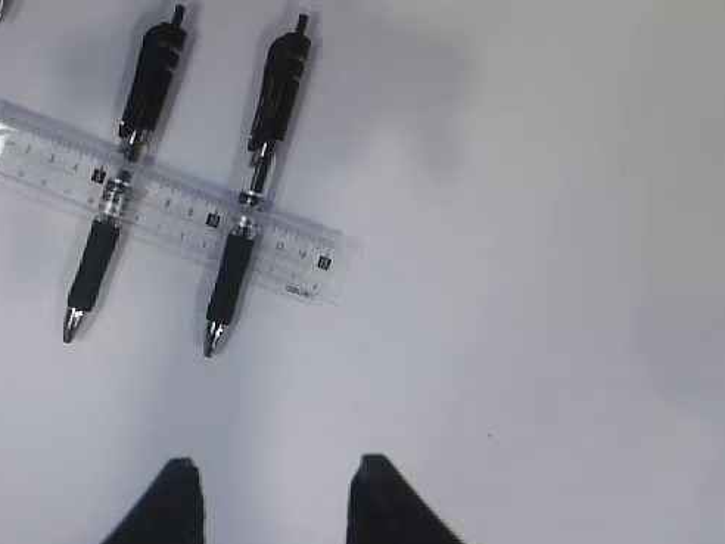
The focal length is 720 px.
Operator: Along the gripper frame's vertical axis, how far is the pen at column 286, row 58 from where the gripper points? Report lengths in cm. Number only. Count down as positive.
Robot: -5.0
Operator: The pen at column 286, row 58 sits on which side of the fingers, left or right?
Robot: right
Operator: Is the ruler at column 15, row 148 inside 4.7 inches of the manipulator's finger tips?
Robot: no
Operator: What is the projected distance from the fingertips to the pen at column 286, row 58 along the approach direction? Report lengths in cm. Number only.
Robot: 21.6
